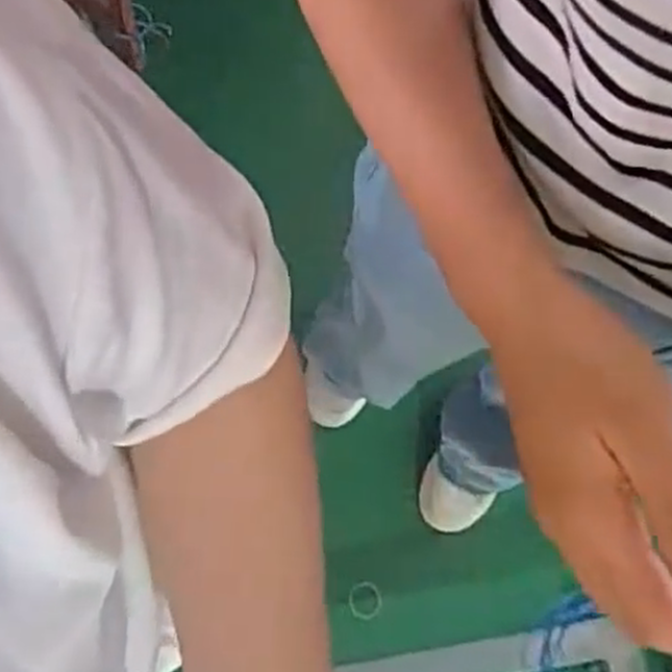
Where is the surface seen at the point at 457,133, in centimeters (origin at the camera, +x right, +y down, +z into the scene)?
(5.6, -9.3, 37.3)

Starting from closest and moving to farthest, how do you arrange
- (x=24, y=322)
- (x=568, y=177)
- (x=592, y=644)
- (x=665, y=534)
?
1. (x=24, y=322)
2. (x=665, y=534)
3. (x=568, y=177)
4. (x=592, y=644)

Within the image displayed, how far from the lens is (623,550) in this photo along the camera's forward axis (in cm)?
31.1

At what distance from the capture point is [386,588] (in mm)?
1279

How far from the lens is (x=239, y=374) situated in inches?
12.29

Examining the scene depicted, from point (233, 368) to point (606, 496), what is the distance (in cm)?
14.0

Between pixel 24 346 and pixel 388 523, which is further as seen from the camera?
pixel 388 523

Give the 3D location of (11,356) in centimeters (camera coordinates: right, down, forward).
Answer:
(-7.1, 0.4, 17.9)

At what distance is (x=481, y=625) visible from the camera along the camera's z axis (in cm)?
123.1

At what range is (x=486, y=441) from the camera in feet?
3.74

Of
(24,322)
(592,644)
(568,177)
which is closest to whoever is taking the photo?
(24,322)

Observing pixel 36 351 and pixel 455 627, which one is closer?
pixel 36 351

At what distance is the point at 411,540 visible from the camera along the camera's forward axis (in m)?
1.29

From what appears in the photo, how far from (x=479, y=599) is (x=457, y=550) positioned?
6.8cm

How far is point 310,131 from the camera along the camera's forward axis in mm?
1025

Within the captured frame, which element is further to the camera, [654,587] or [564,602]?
[564,602]

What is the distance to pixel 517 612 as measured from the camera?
122.4 centimetres

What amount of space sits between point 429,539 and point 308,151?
1.966ft

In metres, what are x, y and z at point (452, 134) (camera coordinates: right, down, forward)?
(0.053, -0.093, 0.373)

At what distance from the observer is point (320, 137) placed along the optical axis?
3.366 ft

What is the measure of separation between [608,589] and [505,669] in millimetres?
900

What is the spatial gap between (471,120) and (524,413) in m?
0.13
